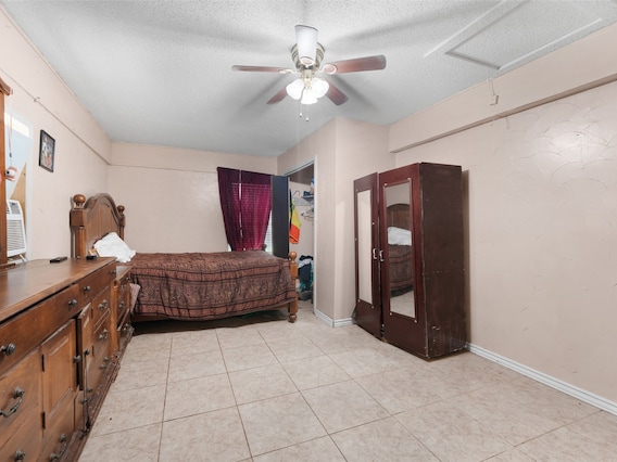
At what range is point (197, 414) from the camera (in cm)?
172

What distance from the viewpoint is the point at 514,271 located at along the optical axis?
7.96ft

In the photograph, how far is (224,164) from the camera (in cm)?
473

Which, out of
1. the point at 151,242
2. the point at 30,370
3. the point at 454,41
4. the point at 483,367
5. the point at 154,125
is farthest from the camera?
the point at 151,242

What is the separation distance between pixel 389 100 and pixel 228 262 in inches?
99.7

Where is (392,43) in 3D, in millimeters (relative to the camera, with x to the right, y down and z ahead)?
(583, -1314, 1972)

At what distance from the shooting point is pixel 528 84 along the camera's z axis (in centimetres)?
224

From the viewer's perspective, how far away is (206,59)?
2061 mm

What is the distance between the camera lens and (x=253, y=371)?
226 cm

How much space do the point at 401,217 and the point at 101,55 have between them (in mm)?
2803

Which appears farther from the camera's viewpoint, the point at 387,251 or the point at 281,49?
the point at 387,251

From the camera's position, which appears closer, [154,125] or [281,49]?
[281,49]

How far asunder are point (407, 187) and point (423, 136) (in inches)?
33.8

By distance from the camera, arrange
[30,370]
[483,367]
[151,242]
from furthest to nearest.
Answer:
1. [151,242]
2. [483,367]
3. [30,370]

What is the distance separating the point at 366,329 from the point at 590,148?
241 cm

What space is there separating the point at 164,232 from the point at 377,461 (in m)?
4.15

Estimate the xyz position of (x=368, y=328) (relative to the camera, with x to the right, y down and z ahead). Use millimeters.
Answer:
(660, 1083, 3117)

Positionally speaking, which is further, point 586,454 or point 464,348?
point 464,348

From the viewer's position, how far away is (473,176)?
2.74m

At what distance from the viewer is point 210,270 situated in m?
3.08

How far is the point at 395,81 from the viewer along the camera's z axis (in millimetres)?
2483

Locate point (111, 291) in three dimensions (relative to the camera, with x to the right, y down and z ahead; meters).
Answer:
(-1.42, 0.43, 1.91)

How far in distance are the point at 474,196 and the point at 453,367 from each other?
1.56 meters
